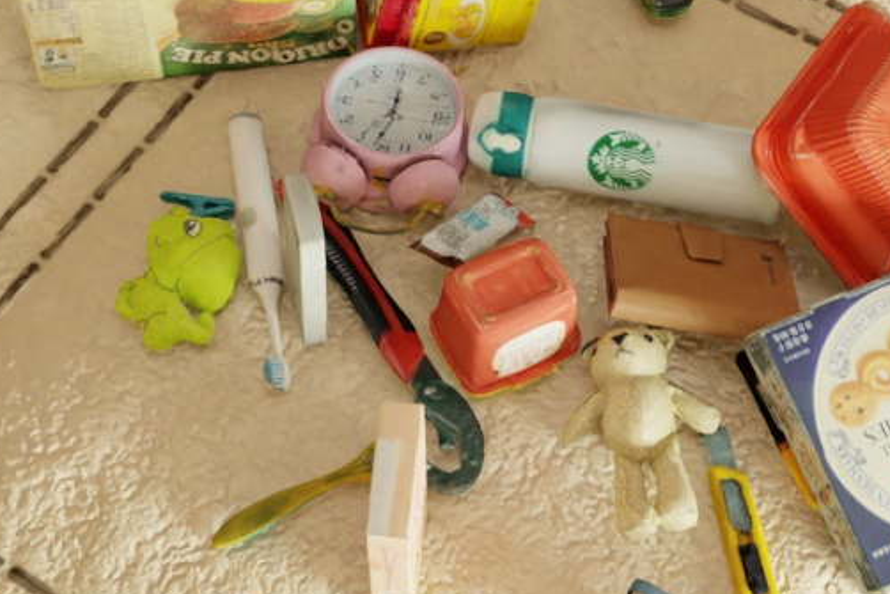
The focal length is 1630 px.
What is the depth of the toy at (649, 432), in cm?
104.9
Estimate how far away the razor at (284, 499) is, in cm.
103.7
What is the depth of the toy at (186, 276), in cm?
111.4
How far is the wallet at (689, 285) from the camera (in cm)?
111.0
